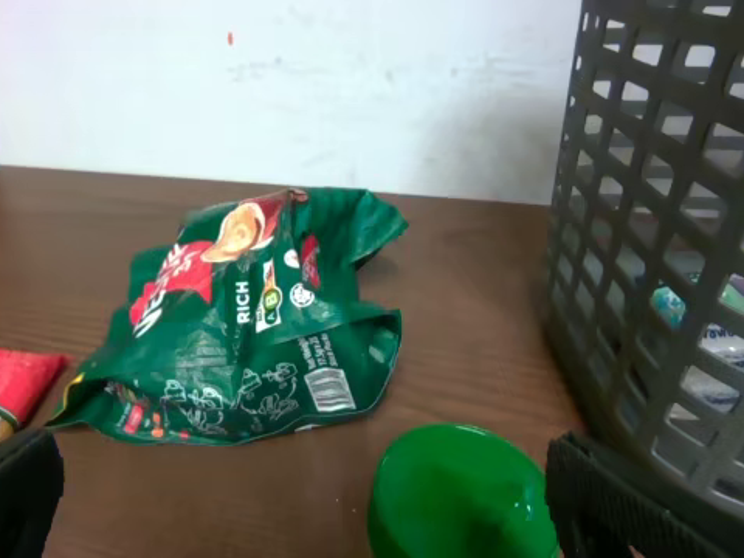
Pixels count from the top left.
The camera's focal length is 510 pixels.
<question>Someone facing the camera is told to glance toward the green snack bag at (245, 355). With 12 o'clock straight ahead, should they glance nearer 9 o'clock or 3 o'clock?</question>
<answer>3 o'clock</answer>
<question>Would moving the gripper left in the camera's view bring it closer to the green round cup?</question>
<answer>no</answer>
